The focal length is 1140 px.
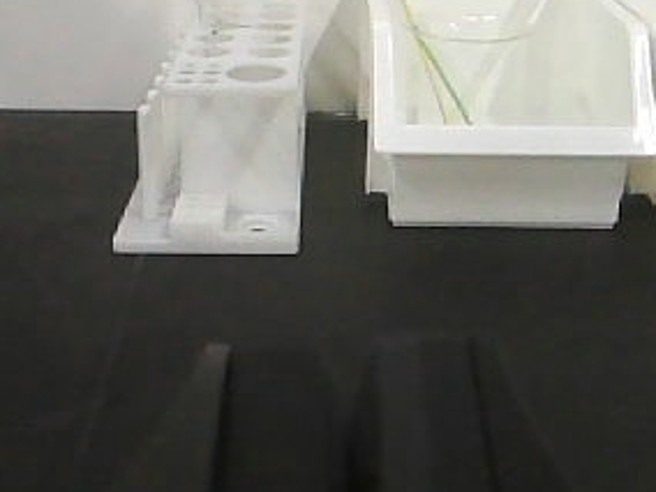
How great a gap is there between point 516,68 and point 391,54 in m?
0.110

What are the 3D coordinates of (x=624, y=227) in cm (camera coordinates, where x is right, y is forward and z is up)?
(16.9, 64.8, 1.1)

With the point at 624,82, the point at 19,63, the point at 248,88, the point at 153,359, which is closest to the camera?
the point at 153,359

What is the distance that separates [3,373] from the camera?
0.504 metres

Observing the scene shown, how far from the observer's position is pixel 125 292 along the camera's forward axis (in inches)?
22.54

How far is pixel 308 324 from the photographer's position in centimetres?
54.5

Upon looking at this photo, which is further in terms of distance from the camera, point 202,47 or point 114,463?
point 202,47

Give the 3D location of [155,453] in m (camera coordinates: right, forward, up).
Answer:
(-0.014, 0.097, -0.017)

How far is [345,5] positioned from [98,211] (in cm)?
25.3

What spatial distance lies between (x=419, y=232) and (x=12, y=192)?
246mm

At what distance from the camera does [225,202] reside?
0.633 m

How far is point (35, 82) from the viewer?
32.53 inches

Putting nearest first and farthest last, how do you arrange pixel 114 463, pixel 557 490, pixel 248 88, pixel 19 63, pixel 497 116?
pixel 557 490 < pixel 114 463 < pixel 248 88 < pixel 497 116 < pixel 19 63

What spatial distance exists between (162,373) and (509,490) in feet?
1.389

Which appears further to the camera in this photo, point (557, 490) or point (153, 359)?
point (153, 359)

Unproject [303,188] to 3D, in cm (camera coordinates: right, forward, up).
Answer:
(-1.5, 69.6, 3.5)

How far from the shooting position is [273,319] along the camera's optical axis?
549 mm

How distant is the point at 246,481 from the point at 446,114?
1.963ft

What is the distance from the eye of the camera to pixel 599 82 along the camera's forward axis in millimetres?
666

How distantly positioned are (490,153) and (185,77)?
0.549 feet

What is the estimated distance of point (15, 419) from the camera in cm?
47.2

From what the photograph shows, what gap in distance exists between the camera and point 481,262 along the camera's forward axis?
60.7cm

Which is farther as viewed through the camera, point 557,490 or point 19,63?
point 19,63
